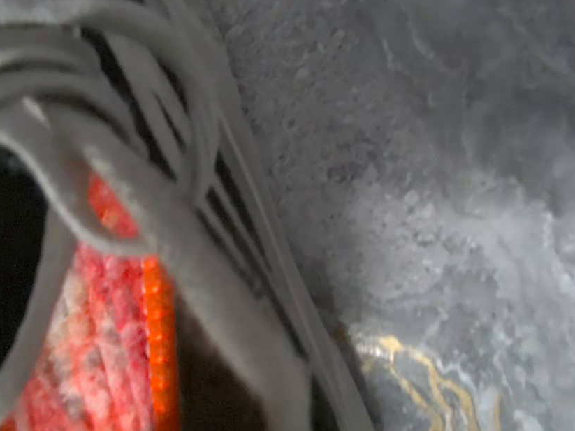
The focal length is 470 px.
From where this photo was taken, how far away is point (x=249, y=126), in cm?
14.3
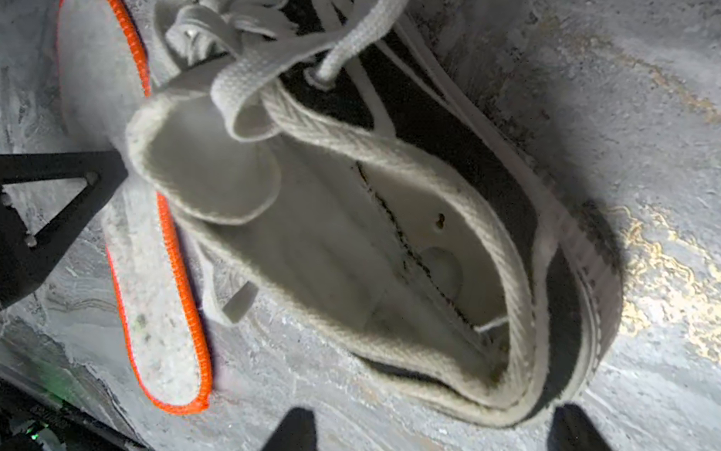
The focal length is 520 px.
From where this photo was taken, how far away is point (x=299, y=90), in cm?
12.8
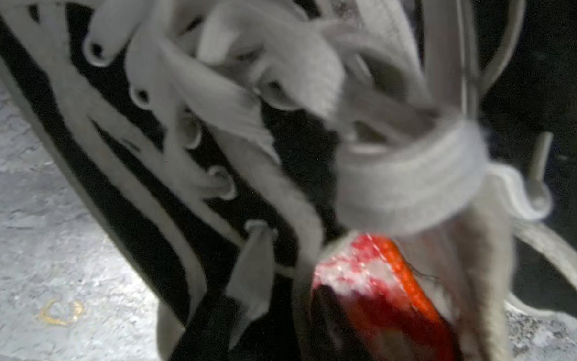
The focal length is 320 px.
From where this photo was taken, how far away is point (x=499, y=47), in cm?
10.1
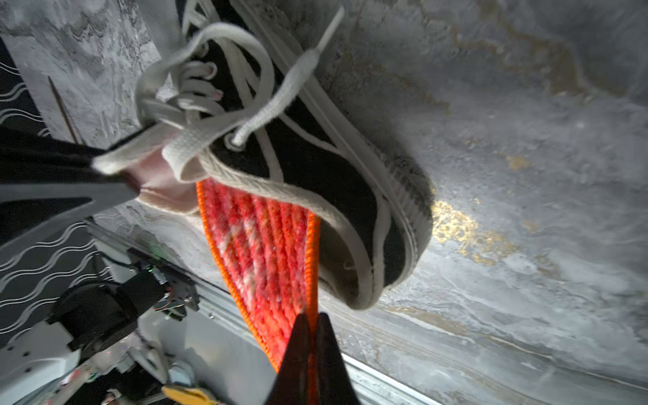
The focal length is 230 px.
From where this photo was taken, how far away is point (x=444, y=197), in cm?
15.3
